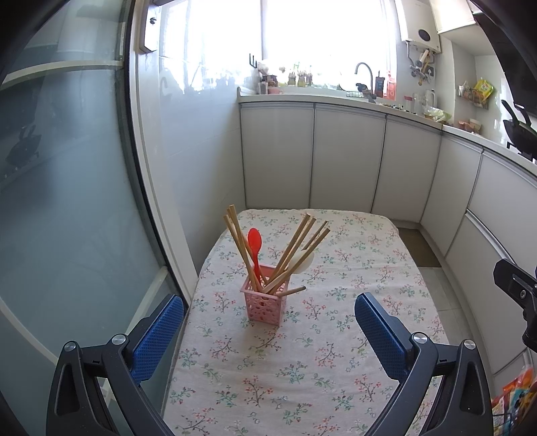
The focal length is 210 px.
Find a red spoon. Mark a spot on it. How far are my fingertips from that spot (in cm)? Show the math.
Where the fingertips would meet: at (269, 289), depth ≈ 13.1 cm
Red spoon: at (254, 236), depth ≈ 38.9 cm
Forward = object depth - fingertip depth = 38.9 - 13.1 = 25.8 cm
Right of the fingertips ≈ -2.8 cm
Down from the fingertips ≈ -3.2 cm
Distance = √(forward² + right² + down²) = √(25.8² + (-2.8)² + (-3.2)²) = 26.1 cm
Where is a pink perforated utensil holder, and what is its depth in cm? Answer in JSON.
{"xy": [263, 308], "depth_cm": 37.3}
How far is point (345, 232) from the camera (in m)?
0.67
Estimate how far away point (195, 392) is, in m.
0.27
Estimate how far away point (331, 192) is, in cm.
117.5
